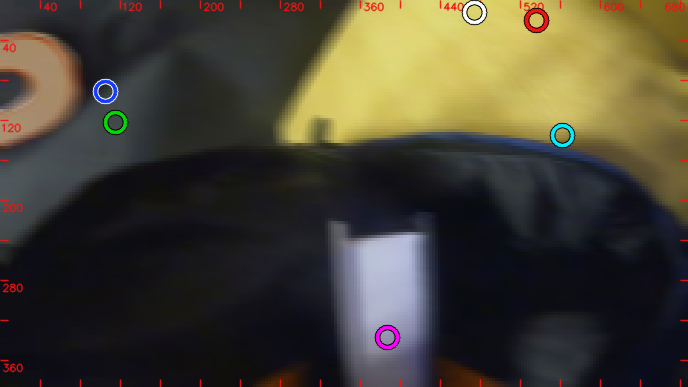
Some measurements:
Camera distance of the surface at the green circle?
About 426 mm from the camera.
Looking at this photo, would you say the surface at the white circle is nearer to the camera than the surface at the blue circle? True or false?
true
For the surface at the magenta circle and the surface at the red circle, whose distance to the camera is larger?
That's the surface at the red circle.
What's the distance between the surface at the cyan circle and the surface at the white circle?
Somewhere around 159 mm.
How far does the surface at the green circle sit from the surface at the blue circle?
It comes to 69 mm.
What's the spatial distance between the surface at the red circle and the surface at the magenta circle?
approx 270 mm
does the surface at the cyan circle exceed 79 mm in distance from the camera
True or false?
true
